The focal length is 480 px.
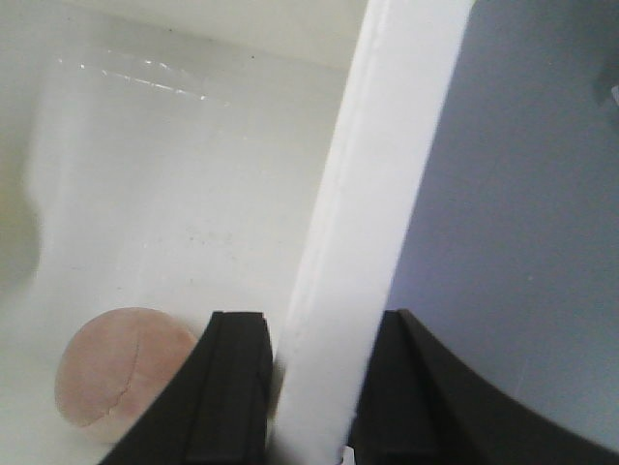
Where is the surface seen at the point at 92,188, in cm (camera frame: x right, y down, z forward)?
(-14.7, -1.9, 32.6)

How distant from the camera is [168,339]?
278mm

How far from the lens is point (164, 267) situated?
1.015 feet

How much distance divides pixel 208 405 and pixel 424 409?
0.036m

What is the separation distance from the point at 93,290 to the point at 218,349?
259mm

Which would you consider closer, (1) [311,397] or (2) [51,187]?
(1) [311,397]

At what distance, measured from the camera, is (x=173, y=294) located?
314 mm

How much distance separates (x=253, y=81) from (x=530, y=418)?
0.913 feet

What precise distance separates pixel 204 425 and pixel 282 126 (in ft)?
0.822

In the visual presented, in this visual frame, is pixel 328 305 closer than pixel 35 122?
Yes

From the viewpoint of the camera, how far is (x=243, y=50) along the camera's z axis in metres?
0.330

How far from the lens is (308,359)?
0.088 metres

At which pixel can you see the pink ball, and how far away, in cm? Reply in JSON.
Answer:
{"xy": [121, 372], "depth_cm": 25.7}

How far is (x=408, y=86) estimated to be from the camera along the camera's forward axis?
0.286 feet

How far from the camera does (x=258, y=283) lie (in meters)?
0.320

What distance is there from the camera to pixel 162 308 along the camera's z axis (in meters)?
0.316

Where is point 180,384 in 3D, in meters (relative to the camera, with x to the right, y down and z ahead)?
(-0.023, 0.030, 0.086)

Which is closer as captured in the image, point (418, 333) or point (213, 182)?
point (418, 333)
